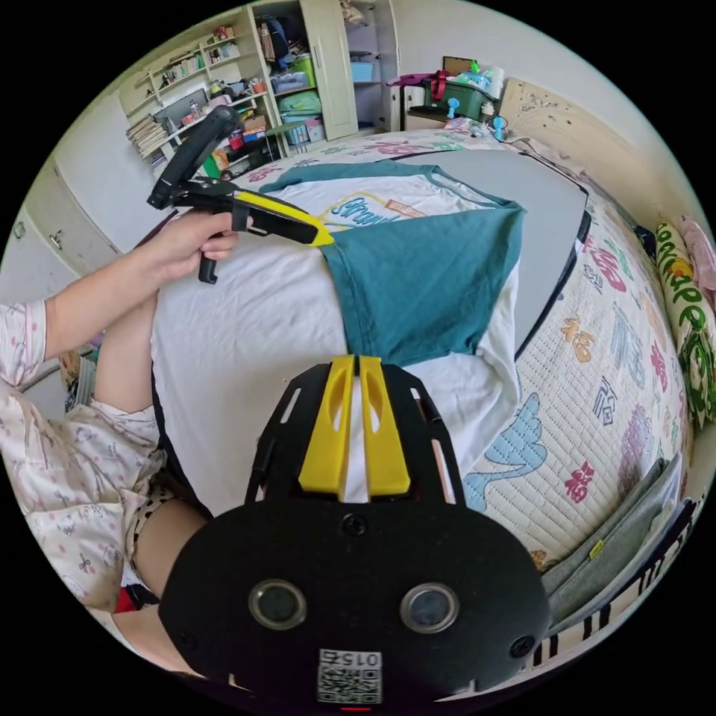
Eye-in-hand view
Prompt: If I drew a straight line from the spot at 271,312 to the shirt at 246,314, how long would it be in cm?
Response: 4.5 cm

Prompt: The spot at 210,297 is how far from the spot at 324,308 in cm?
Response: 23.3 cm

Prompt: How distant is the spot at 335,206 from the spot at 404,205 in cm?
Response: 15.1 cm

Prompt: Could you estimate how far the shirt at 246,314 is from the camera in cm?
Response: 29.7 cm

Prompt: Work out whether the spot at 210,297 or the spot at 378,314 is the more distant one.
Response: the spot at 210,297

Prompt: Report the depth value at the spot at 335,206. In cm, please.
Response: 38.5 cm

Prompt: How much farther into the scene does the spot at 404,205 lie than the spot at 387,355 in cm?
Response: 11.9 cm

